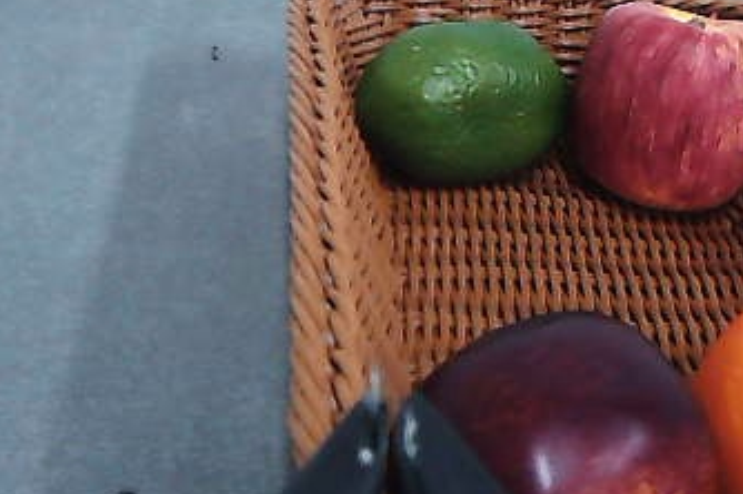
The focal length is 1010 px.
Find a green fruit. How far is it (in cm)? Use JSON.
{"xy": [463, 99], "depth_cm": 33.9}
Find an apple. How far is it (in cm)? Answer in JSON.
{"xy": [679, 87], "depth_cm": 33.3}
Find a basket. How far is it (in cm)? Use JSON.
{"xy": [403, 270], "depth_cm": 32.6}
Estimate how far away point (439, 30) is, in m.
0.353
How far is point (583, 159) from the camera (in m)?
0.367
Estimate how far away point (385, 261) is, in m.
0.313
